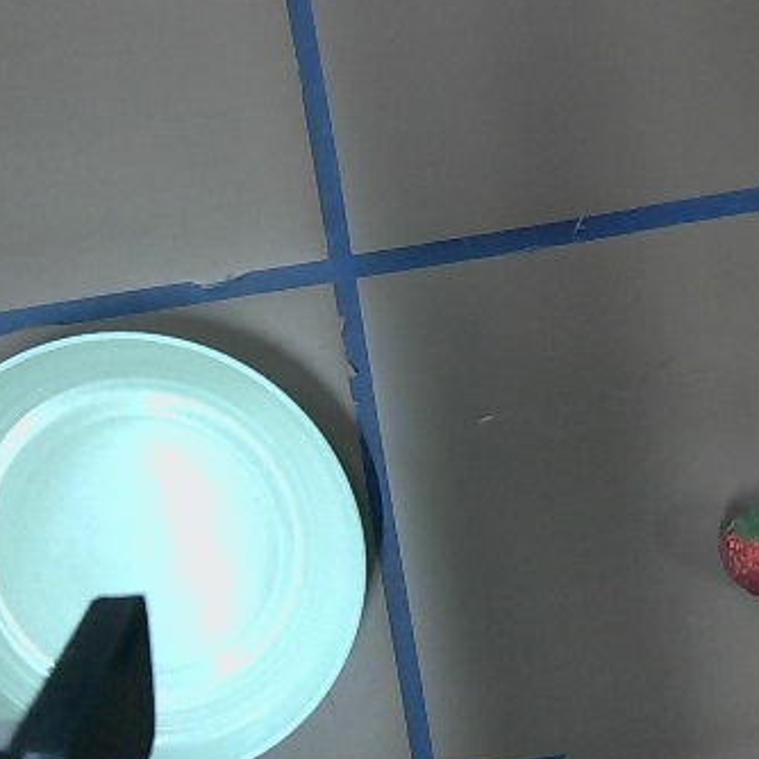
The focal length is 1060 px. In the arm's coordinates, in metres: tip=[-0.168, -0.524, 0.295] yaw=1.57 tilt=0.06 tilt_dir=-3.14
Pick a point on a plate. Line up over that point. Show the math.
Plate: at (112, 462)
Where the gripper would land: (434, 358)
Error right in the image ≈ -0.139 m
Error up in the image ≈ -0.043 m
Image right, in the arm's axes = (cos(yaw), sin(yaw)) = (cos(1.57), sin(1.57)) = (0.001, 1.000)
Image up, in the arm's axes = (-sin(yaw), cos(yaw)) = (-1.000, 0.001)
Move = error right · image right + error up · image up = -0.139 · (0.001, 1.000) + (-0.043) · (-1.000, 0.001) = (0.043, -0.139) m
New position = tip + move = (-0.168, -0.524) + (0.043, -0.139) = (-0.125, -0.663) m
Length of the move = √(0.043² + (-0.139)²) = 0.145 m
Lined up already (within 0.02 m)? 0.145 ≥ 0.02, so no
